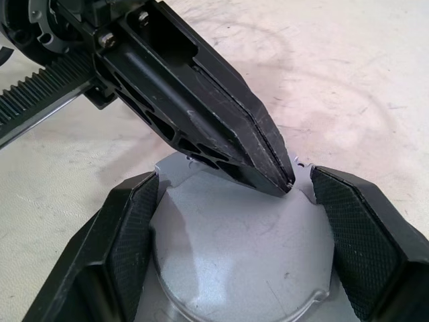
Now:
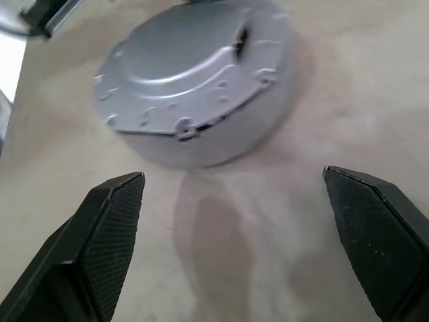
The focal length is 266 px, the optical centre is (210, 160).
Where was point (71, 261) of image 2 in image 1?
on the gripper
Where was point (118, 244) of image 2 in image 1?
on the gripper
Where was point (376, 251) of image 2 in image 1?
on the gripper
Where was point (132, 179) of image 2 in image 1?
on the gripper
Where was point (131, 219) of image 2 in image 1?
on the gripper
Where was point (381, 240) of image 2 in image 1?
on the gripper
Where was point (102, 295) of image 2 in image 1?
on the gripper
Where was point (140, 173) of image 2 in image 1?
on the gripper
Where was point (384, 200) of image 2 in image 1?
on the gripper
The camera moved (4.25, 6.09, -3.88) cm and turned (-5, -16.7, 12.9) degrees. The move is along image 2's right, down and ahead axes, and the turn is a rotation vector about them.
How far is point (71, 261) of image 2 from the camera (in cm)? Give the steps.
Match in image 1: it moves with the camera, so can't triangulate
Estimated depth ≈ 5.6 cm
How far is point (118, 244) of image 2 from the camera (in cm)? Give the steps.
Match in image 1: it moves with the camera, so can't triangulate
Estimated depth ≈ 7.4 cm
